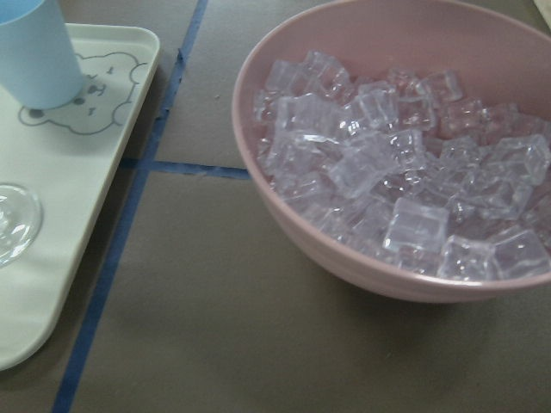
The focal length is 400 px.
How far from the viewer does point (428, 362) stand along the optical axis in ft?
0.75

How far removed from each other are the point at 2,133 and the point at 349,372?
0.31 m

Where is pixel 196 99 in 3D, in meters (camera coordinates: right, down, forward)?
(-0.067, -0.093, 0.341)

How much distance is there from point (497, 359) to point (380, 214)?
112 mm

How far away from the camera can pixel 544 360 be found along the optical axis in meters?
0.23

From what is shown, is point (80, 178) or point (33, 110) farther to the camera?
point (33, 110)

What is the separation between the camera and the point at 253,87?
21.9 centimetres

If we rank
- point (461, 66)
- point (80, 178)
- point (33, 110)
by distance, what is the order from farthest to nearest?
1. point (33, 110)
2. point (80, 178)
3. point (461, 66)

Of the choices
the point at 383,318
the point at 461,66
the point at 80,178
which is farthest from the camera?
the point at 80,178

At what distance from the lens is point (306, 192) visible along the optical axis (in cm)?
21.4

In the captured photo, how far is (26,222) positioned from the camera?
274mm

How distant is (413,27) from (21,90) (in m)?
0.29

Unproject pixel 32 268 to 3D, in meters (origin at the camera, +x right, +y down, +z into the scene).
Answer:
(-0.157, 0.038, 0.257)

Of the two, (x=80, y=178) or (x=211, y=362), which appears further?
(x=80, y=178)

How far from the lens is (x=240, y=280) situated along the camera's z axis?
0.26m

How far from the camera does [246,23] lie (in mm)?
399

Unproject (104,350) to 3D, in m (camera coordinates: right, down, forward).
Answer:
(-0.099, 0.082, 0.232)

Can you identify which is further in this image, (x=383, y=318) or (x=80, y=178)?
(x=80, y=178)

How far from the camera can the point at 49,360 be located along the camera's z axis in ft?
0.75

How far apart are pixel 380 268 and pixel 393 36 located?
0.593ft

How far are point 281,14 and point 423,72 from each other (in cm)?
19.0

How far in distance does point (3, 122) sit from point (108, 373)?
0.751ft

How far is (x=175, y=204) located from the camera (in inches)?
11.21
